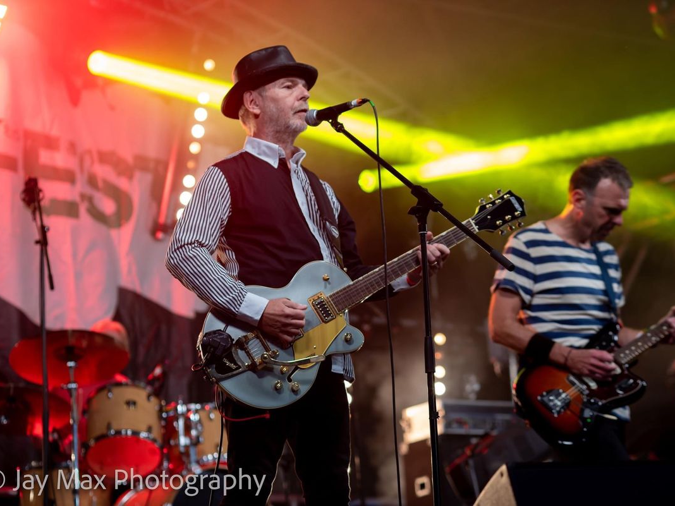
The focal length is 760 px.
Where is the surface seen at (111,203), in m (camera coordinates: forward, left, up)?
(6.62, 1.96, 0.43)

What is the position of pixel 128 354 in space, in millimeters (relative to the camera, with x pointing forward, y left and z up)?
(5482, 1503, -728)

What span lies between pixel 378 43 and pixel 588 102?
2321mm

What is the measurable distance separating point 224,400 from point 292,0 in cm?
515

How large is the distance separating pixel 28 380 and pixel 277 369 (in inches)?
131

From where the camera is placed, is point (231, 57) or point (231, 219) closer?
point (231, 219)

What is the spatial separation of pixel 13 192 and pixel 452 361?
191 inches

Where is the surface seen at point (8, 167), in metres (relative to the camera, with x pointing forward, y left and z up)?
(6.03, 2.59, 0.68)

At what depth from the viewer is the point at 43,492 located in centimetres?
377

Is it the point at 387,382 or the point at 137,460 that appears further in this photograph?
the point at 387,382

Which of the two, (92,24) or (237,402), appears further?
(92,24)

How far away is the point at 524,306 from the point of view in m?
4.04

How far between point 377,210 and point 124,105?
9.32 feet

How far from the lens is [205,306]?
701cm

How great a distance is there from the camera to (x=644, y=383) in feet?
12.5

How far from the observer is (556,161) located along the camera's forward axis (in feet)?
26.4

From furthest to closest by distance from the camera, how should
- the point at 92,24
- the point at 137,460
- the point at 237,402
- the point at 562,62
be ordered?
1. the point at 562,62
2. the point at 92,24
3. the point at 137,460
4. the point at 237,402

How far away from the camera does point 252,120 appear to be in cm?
338

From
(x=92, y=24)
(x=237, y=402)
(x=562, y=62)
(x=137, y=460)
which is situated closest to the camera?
(x=237, y=402)

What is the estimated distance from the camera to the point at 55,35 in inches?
256

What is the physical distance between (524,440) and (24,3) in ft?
18.3

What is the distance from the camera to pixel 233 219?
3030mm

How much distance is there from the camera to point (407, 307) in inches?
338
